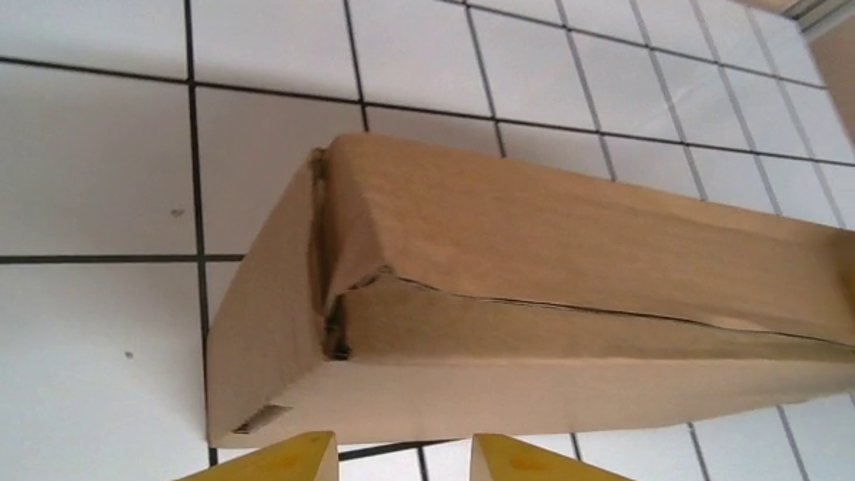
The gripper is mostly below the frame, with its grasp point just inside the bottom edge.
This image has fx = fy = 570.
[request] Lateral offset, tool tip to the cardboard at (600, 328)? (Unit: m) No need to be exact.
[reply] About 0.05 meters to the right.
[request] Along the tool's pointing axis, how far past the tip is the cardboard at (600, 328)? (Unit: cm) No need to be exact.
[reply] The cardboard at (600, 328) is 5 centimeters ahead.
